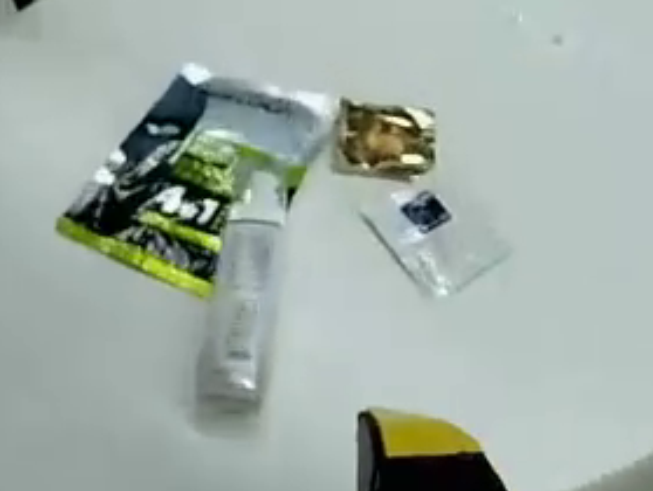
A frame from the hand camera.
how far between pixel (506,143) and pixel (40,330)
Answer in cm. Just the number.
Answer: 29.9
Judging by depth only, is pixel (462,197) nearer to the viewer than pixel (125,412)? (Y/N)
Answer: N
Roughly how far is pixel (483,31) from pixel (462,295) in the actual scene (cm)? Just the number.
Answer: 25.8
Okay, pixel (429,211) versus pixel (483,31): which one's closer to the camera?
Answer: pixel (429,211)
